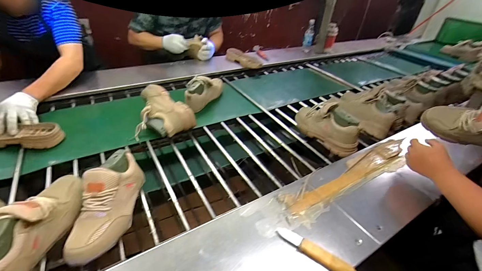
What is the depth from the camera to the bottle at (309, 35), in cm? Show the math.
Edge pixels: (312, 18), (305, 52)
Physical size parallel to the image plane ~ 23.7 cm
Size in the image = sqrt((312 - 305)**2 + (52 - 18)**2) = 35 px
Focal length ~ 240 px
Depth = focal length * physical size / size in the image = 240 * 23.7 / 35 = 162.5 cm
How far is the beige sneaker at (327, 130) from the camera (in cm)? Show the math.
Edge pixels: (313, 106), (348, 155)
Physical size parallel to the image plane ~ 21.7 cm
Size in the image = sqrt((348 - 313)**2 + (155 - 106)**2) = 60 px
Depth = focal length * physical size / size in the image = 240 * 21.7 / 60 = 86.8 cm
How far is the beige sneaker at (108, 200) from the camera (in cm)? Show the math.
Edge pixels: (119, 149), (91, 261)
Physical size parallel to the image plane ~ 25.9 cm
Size in the image = sqrt((119 - 91)**2 + (261 - 149)**2) = 115 px
Depth = focal length * physical size / size in the image = 240 * 25.9 / 115 = 54.1 cm
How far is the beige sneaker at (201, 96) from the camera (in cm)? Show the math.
Edge pixels: (184, 93), (221, 93)
Physical size parallel to the image plane ~ 16.0 cm
Size in the image = 221 - 184 = 37 px
Depth = focal length * physical size / size in the image = 240 * 16.0 / 37 = 103.8 cm
